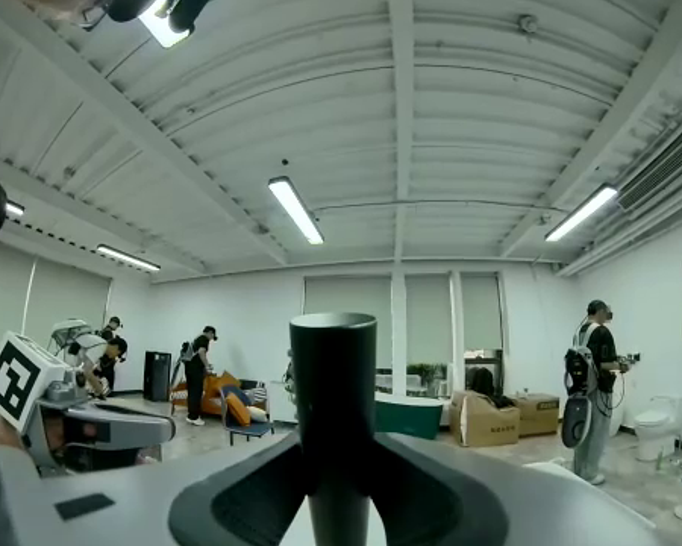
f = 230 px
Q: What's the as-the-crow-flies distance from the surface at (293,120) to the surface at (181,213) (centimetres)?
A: That's roughly 195.1 cm.
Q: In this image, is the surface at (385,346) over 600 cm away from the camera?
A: nope
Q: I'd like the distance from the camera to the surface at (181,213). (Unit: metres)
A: Roughly 2.601 m from the viewpoint.
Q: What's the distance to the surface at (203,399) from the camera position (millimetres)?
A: It's about 2832 mm away.
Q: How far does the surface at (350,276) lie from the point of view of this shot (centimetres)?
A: About 386.4 cm.
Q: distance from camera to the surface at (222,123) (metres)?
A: That's 1.571 m.
